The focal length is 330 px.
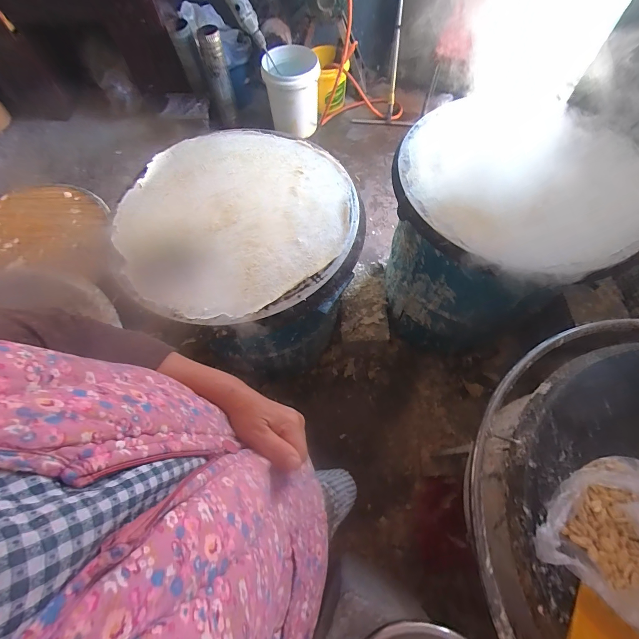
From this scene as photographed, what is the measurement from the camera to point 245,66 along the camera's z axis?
6.496 feet

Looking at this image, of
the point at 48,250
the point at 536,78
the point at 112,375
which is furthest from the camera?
the point at 536,78

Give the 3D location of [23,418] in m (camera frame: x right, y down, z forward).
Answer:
(-0.159, 0.053, 0.174)

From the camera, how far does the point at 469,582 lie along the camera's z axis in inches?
40.05

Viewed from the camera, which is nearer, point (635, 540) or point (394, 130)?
point (635, 540)

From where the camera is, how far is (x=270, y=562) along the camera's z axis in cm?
24.7

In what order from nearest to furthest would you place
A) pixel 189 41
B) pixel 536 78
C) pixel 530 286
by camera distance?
pixel 530 286 < pixel 536 78 < pixel 189 41

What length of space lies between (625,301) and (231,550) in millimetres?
1517

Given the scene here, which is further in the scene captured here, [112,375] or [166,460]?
[112,375]

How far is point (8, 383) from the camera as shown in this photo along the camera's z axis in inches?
7.35

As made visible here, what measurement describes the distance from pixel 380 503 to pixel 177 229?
3.708 feet

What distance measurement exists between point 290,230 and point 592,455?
0.724 meters

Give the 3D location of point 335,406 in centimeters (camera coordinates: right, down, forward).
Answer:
(6.7, 35.5, 132.1)

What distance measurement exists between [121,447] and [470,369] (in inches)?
60.61

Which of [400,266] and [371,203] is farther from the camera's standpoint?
[371,203]

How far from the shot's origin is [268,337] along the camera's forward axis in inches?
36.96

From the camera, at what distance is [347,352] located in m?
1.437

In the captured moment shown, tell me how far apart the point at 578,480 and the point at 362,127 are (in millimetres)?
2194

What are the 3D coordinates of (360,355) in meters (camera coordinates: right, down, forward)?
(0.181, 0.157, 1.436)

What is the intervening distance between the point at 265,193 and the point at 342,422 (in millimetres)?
898

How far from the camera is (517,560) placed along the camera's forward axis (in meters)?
0.493

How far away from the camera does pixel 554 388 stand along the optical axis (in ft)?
1.939

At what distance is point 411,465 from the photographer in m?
1.235
